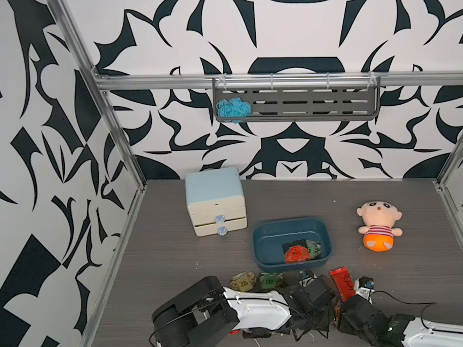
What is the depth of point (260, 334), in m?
0.858
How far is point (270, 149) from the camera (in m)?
1.159
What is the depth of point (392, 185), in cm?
124.9
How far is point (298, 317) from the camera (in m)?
0.649
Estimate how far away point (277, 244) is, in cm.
103.9
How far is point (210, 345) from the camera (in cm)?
47.0
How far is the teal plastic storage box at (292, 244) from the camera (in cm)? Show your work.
Actual size ~ 24.8 cm
Edges: (253, 244), (330, 244)
Apparent size = 330 - 253 = 77 px
Focal length ~ 320 px
Depth = focal length * actual size / apparent size = 320 * 24.8 / 77 = 103.1 cm
